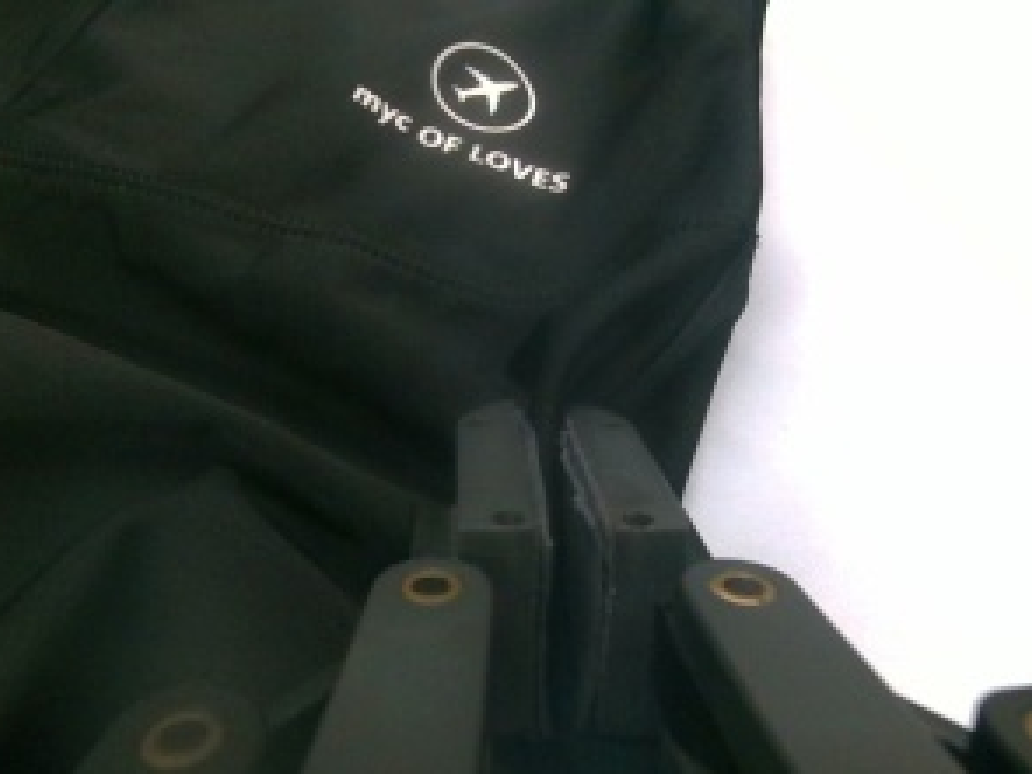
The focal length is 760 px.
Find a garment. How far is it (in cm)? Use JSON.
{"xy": [159, 243], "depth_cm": 15.2}
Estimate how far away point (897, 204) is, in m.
0.170
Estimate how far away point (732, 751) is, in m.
0.058
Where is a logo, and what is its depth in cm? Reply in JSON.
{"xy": [481, 82], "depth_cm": 17.3}
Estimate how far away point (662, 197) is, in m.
0.157
